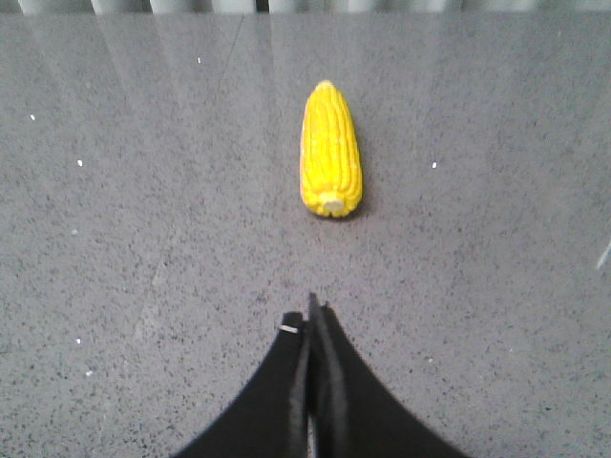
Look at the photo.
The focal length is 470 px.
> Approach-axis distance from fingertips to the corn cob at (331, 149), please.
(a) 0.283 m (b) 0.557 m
(a) 0.283 m
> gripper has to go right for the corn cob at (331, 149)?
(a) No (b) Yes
(b) Yes
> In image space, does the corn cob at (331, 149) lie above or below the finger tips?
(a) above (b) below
(a) above
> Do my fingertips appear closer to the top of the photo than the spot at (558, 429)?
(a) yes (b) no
(a) yes
